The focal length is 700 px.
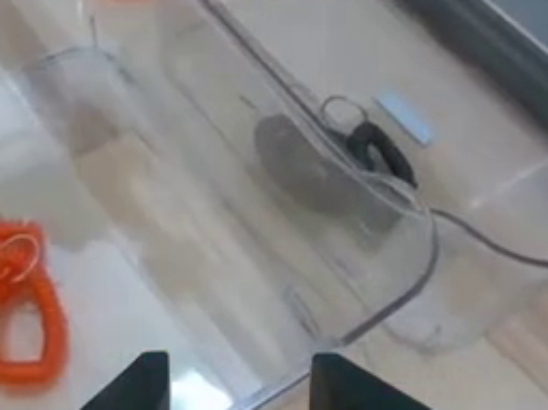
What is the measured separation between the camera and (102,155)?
0.352 metres

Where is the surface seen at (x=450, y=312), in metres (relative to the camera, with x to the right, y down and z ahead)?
(0.080, 0.050, 0.332)

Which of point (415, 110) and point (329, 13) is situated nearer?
point (415, 110)

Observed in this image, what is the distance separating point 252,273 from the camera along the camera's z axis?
0.328 m

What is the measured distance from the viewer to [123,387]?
0.088 m

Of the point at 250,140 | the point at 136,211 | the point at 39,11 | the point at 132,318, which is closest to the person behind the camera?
the point at 132,318

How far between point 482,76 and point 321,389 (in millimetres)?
343

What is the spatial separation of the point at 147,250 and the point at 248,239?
4.9 centimetres

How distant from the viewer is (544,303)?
341 millimetres

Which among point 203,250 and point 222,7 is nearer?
point 203,250

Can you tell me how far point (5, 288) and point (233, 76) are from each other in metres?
0.172

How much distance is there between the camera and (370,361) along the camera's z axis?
0.313 meters

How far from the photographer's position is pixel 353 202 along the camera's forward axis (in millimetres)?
357

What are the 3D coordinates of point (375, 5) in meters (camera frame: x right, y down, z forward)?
(0.057, -0.117, 0.435)

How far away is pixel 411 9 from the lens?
437mm

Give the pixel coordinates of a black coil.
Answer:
(364, 140)

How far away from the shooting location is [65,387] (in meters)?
0.286

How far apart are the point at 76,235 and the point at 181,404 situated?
3.82 inches
